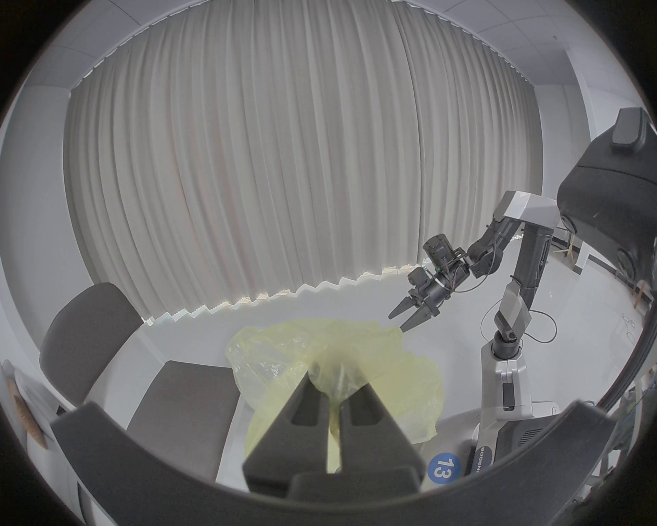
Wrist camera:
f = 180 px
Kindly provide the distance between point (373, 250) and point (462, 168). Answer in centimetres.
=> 116.7
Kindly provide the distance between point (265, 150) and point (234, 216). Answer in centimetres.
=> 52.7
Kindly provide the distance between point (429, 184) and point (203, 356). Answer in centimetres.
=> 219.8
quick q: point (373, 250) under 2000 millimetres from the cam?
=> Yes.
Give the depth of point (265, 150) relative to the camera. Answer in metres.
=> 1.030
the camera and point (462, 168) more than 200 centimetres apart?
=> No.
